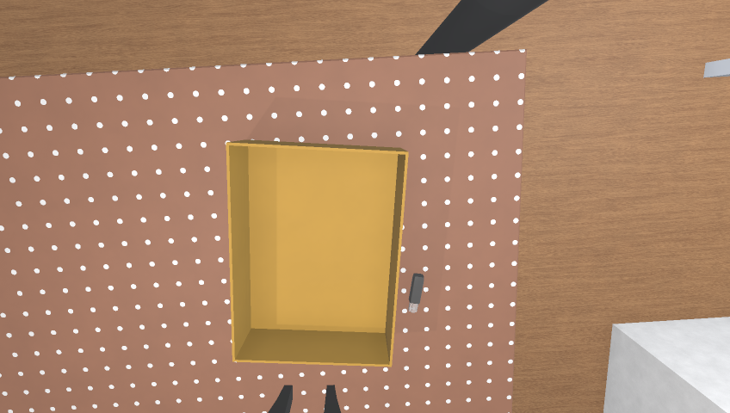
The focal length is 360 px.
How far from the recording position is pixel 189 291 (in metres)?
0.523

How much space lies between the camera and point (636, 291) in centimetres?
147.8

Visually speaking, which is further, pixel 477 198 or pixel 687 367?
pixel 687 367

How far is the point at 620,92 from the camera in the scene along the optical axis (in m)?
1.305

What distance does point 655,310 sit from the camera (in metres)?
1.499

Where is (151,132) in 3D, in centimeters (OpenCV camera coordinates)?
(-27.7, -9.6, 47.4)

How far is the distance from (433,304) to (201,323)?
1.121 ft

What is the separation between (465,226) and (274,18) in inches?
42.13

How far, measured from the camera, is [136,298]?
52.4cm

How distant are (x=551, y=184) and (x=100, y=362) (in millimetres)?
1413

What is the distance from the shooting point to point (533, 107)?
130.9cm

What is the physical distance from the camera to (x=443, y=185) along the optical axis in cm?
49.8

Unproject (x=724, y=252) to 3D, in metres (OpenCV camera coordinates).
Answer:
(1.433, 0.184, 1.450)

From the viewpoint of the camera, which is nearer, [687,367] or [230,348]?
[230,348]

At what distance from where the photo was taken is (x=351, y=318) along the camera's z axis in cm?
53.5

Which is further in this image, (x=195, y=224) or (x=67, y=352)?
(x=67, y=352)

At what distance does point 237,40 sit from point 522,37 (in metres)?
0.978
